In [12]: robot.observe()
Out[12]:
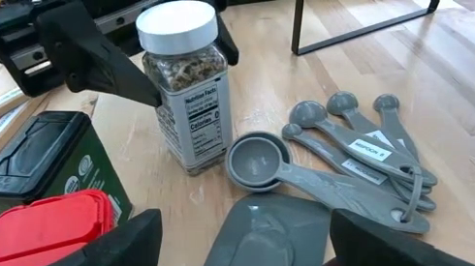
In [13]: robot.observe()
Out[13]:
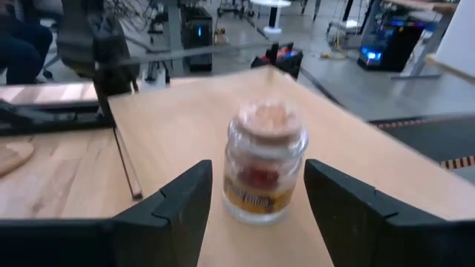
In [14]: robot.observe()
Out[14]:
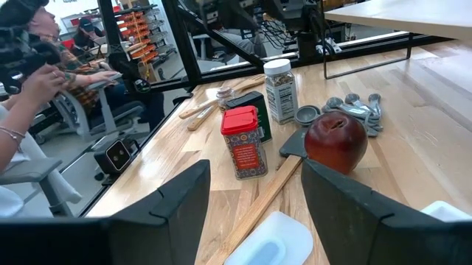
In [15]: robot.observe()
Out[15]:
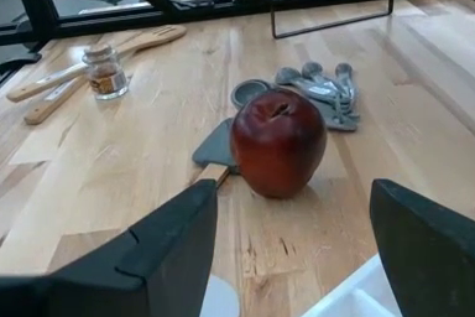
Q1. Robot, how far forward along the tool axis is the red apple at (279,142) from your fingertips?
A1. 5.7 inches

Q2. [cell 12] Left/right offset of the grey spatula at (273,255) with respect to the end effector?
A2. right by 0.8 inches

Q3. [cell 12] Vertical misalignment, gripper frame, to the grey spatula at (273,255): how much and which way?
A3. down by 2.0 inches

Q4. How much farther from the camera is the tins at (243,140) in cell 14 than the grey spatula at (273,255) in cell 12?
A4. 4.8 inches

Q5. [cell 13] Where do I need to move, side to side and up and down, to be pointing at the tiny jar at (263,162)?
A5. right by 0.0 inches; up by 0.4 inches

